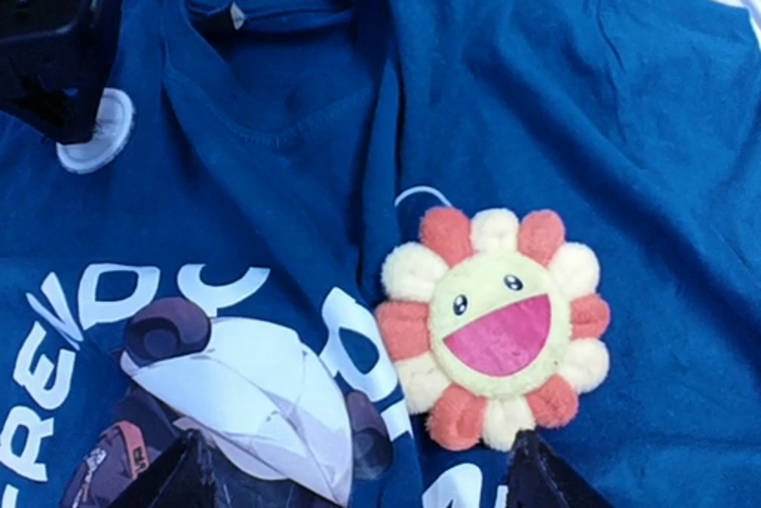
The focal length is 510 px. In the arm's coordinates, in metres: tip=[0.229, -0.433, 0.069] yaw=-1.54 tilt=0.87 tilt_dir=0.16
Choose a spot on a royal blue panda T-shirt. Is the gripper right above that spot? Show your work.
Royal blue panda T-shirt: at (80, 318)
Where the gripper would land: (374, 451)
Gap right in the picture ≈ -0.091 m
Gap up in the picture ≈ 0.033 m
Picture right, in the arm's axes = (cos(yaw), sin(yaw)) = (cos(-1.54), sin(-1.54)) = (0.031, -1.000)
Picture up, in the arm's axes = (-sin(yaw), cos(yaw)) = (1.000, 0.031)
Move = gap right × picture right + gap up × picture up = -0.091 × (0.031, -1.000) + 0.033 × (1.000, 0.031) = (0.030, 0.092) m
Goal = tip + move = (0.229, -0.433) + (0.030, 0.092) = (0.259, -0.341) m
Length of the move = √(0.030² + 0.092²) = 0.097 m
Lined up (within 0.02 m)? 0.097 ≥ 0.02, so no
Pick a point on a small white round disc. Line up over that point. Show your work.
Small white round disc: at (86, 158)
Where the gripper would land: (374, 451)
Gap right in the picture ≈ -0.124 m
Gap up in the picture ≈ 0.106 m
Picture right, in the arm's axes = (cos(yaw), sin(yaw)) = (cos(-1.54), sin(-1.54)) = (0.031, -1.000)
Picture up, in the arm's axes = (-sin(yaw), cos(yaw)) = (1.000, 0.031)
Move = gap right × picture right + gap up × picture up = -0.124 × (0.031, -1.000) + 0.106 × (1.000, 0.031) = (0.102, 0.127) m
Goal = tip + move = (0.229, -0.433) + (0.102, 0.127) = (0.331, -0.306) m
Length of the move = √(0.102² + 0.127²) = 0.163 m
Already lined up (within 0.02 m)? 0.163 ≥ 0.02, so no
